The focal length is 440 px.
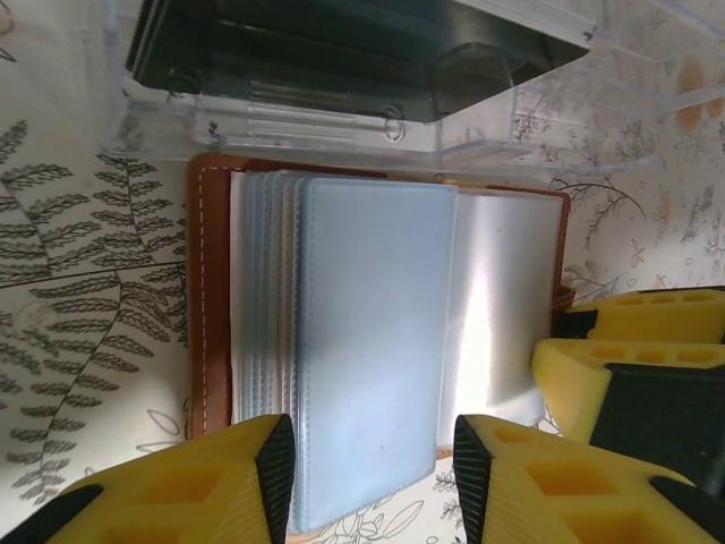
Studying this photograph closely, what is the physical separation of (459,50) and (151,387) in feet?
0.346

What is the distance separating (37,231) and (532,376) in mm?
171

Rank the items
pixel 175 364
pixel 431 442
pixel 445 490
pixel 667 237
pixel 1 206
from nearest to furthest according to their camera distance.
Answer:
pixel 1 206 < pixel 175 364 < pixel 431 442 < pixel 445 490 < pixel 667 237

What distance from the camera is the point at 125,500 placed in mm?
60

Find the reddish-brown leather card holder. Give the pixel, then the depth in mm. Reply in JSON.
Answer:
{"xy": [206, 317], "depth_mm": 106}

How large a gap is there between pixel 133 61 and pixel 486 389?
0.485ft

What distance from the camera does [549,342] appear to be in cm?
16.5

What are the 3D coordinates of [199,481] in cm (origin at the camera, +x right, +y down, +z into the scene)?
(-2.7, 3.4, 7.1)

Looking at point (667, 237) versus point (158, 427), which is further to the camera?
point (667, 237)

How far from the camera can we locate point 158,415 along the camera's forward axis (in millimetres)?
110

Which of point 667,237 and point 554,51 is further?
point 667,237

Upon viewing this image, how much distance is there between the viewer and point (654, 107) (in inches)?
9.13

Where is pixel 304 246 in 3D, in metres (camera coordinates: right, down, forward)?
(-0.015, -0.006, 0.106)

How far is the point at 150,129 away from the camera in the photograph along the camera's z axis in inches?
3.89

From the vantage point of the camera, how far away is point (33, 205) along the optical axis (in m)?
0.089

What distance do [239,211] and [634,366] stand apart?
12.1cm

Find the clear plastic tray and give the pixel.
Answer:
(283, 127)

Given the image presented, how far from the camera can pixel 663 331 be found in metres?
0.174

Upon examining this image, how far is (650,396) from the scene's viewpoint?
12.7cm
